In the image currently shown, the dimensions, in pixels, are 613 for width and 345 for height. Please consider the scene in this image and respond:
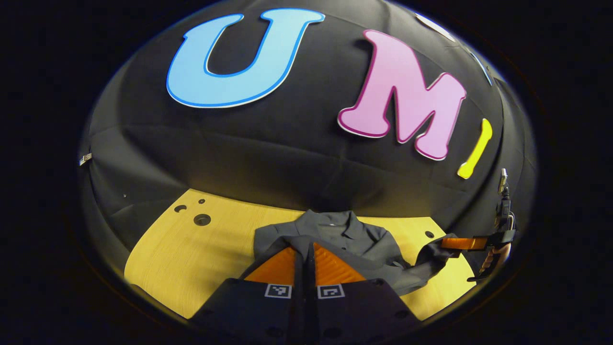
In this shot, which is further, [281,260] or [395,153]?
[395,153]

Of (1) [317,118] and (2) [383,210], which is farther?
(2) [383,210]

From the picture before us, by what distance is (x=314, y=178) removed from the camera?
0.36 m

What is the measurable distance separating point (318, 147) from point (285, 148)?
68 mm

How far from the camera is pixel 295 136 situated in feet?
0.94

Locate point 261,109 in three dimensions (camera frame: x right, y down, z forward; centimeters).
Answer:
(-8.2, -13.7, 25.0)

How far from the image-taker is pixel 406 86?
20.9cm

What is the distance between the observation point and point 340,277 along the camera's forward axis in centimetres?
7.6

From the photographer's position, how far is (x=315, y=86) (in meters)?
0.23

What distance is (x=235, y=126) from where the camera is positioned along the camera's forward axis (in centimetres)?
27.0

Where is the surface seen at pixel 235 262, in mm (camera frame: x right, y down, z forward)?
(-161, 223, 268)

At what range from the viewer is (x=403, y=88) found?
21.3 centimetres

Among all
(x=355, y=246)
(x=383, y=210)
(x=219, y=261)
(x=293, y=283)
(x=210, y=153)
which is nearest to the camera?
(x=293, y=283)

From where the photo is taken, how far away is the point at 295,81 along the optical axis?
218 millimetres

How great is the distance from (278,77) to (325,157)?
205 mm

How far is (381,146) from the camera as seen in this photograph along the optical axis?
0.30m

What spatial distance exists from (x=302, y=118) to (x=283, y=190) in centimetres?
22.1

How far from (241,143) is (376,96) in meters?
0.29

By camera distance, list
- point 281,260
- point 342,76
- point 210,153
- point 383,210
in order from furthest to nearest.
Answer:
point 383,210, point 210,153, point 342,76, point 281,260

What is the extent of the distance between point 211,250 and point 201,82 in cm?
42.8

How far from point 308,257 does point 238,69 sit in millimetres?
329

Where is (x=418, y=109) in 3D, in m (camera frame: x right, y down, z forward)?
(0.241, -0.163, 0.235)

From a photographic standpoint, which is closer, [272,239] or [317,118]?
[317,118]
